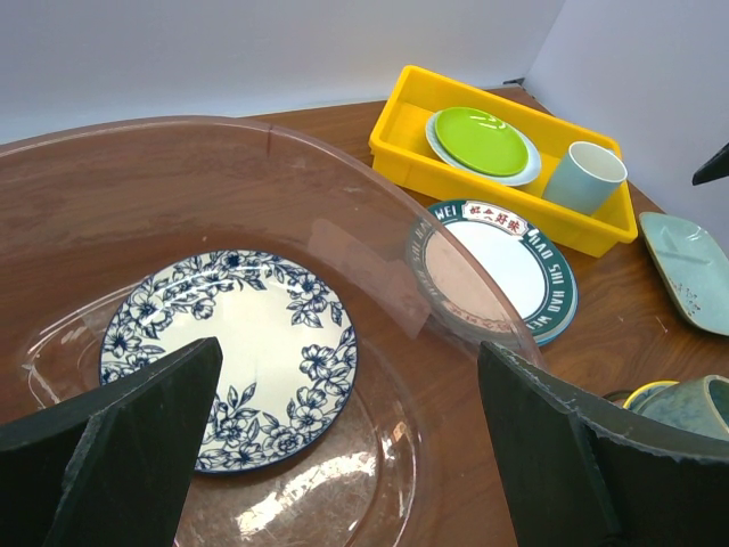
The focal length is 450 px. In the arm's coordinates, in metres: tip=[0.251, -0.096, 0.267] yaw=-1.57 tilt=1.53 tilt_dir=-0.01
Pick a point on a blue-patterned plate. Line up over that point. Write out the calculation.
Blue-patterned plate: pixel (281, 327)
Spot straight below the gripper: (291, 514)
Gap right in the picture ≈ -0.027 m
Gap up in the picture ≈ 0.159 m
Picture right, in the arm's axes = (cos(yaw), sin(yaw)) = (cos(-1.57), sin(-1.57)) = (0.001, -1.000)
Picture up, in the arm's axes = (-sin(yaw), cos(yaw)) = (1.000, 0.001)
Move = gap right × picture right + gap up × picture up = -0.027 × (0.001, -1.000) + 0.159 × (1.000, 0.001) = (0.159, 0.027) m
Target = tip + move = (0.251, -0.096) + (0.159, 0.027) = (0.410, -0.069) m
Length of the move = √(0.159² + 0.027²) = 0.161 m
Lined up already (within 0.02 m)? 0.161 ≥ 0.02, so no
